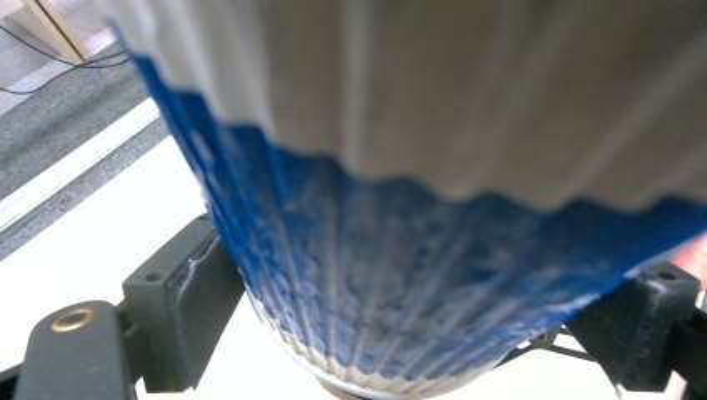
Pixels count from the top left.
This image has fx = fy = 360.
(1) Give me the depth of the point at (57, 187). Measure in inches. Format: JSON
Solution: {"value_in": 44.2}
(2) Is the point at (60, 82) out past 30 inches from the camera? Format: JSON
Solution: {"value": true}
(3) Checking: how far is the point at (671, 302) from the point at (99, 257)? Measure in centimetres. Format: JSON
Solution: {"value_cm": 45.6}
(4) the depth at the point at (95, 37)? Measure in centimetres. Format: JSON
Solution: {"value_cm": 145.9}
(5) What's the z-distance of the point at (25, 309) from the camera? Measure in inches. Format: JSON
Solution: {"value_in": 13.9}
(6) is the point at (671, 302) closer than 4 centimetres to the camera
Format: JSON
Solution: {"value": false}
